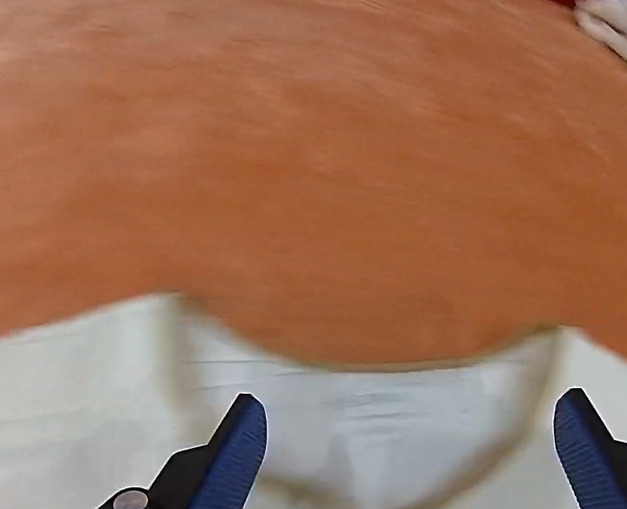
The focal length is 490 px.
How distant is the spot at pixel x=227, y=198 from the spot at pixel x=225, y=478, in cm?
about 20.1 centimeters
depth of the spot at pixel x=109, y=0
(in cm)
about 42.6 centimeters
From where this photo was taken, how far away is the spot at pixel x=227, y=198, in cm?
about 27.8 centimeters
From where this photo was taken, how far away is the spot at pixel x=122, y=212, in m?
about 0.259 meters
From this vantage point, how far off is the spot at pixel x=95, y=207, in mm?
about 258 millimeters
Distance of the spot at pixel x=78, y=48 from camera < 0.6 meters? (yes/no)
yes
